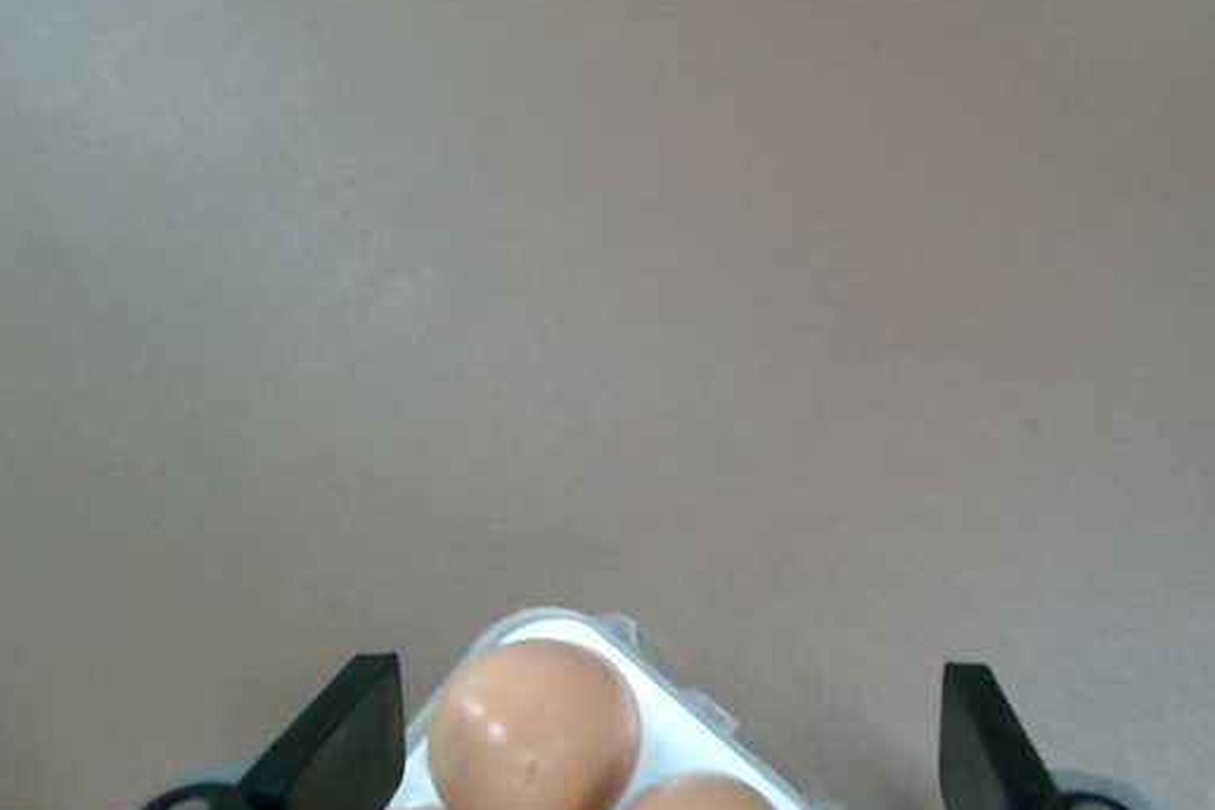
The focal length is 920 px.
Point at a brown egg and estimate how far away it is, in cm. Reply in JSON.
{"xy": [536, 723], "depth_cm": 19.0}
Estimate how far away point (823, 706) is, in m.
0.231
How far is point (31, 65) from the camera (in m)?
0.451
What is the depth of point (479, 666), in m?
0.199
